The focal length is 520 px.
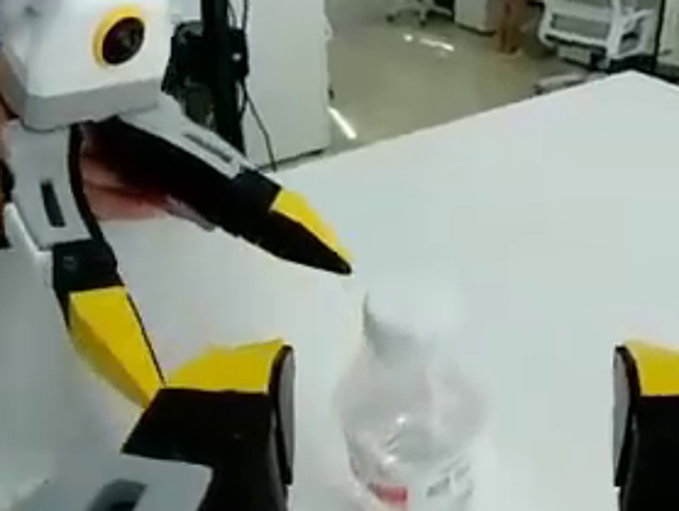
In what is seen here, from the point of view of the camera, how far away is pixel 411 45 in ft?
11.601

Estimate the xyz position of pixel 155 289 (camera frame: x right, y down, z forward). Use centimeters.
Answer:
(-16.4, 3.8, 44.0)

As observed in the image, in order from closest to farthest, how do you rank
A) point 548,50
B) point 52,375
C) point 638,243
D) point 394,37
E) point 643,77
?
point 52,375 < point 638,243 < point 643,77 < point 548,50 < point 394,37

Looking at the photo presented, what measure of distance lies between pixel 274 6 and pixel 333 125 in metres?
0.755

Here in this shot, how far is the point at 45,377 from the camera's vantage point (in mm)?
354

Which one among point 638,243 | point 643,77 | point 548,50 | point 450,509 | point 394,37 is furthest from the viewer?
point 394,37

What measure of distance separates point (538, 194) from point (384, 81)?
2573 millimetres

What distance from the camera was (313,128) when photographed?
2152 millimetres

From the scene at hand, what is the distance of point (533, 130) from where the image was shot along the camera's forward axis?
65.0 centimetres

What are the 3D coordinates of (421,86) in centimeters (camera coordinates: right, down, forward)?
(46.7, -97.3, 283.3)

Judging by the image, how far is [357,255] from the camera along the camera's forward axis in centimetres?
46.7

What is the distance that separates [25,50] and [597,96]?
82.0cm

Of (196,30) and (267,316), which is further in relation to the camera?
(196,30)

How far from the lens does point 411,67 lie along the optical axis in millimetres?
3128

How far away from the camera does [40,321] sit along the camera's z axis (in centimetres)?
40.1

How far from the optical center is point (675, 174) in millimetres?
527

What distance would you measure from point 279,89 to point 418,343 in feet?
6.453

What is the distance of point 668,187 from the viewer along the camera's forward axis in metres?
0.508

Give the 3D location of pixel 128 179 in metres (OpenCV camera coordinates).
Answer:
(-0.106, -0.031, 0.240)

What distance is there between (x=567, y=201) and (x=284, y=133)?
172.9cm

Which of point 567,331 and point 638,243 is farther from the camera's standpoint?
point 638,243

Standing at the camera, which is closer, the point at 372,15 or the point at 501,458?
the point at 501,458
